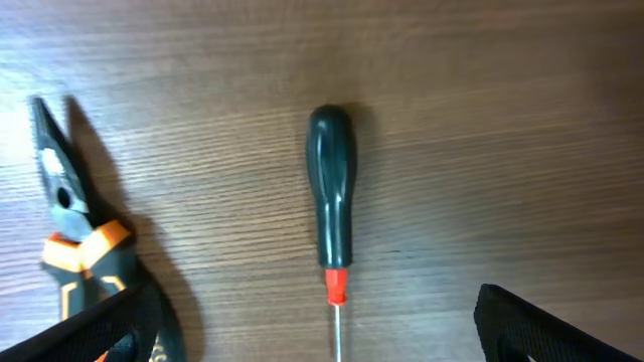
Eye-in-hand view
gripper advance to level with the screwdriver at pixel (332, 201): 0.06 metres
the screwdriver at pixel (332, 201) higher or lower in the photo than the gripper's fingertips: higher
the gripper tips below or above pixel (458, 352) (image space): above
